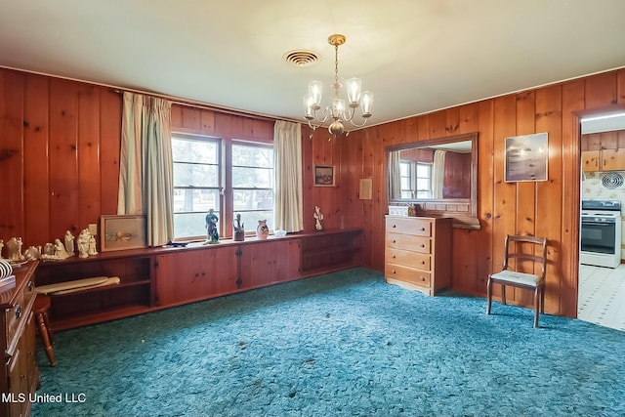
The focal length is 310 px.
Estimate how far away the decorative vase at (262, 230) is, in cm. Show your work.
Edge pixels: (262, 219), (262, 239)
Physical size ≈ 26.3 cm
Size in pixels = 239 − 219 = 20 px
Distance = focal length × physical size ÷ size in pixels = 310 × 26.3 ÷ 20 = 407.6 cm
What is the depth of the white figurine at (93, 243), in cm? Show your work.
Edge pixels: (90, 234), (93, 255)
Physical size ≈ 20.7 cm
Size in pixels = √((93 − 90)² + (255 − 234)²) = 21 px
Distance = focal length × physical size ÷ size in pixels = 310 × 20.7 ÷ 21 = 305.6 cm
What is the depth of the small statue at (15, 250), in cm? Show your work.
Edge pixels: (14, 237), (14, 260)
Physical size ≈ 19.2 cm
Size in pixels = 260 − 237 = 23 px
Distance = focal length × physical size ÷ size in pixels = 310 × 19.2 ÷ 23 = 258.8 cm
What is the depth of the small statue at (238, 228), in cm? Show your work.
Edge pixels: (238, 213), (238, 241)
Physical size ≈ 35.7 cm
Size in pixels = 241 − 213 = 28 px
Distance = focal length × physical size ÷ size in pixels = 310 × 35.7 ÷ 28 = 395.2 cm
